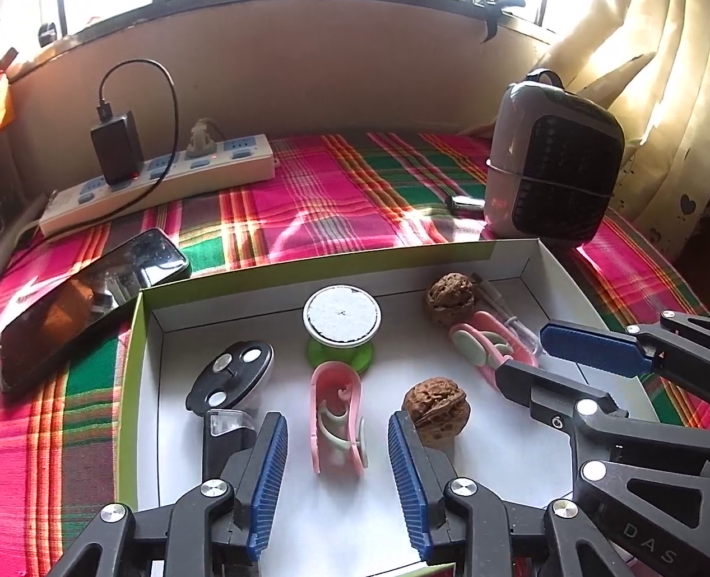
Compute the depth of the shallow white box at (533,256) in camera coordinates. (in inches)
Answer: 8.4 inches
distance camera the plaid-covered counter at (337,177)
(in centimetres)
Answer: 33.1 centimetres
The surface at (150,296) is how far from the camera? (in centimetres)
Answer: 15.7 centimetres
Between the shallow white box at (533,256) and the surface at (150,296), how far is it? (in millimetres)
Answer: 235 millimetres
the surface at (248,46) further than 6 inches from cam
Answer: yes
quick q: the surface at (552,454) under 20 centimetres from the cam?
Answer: yes
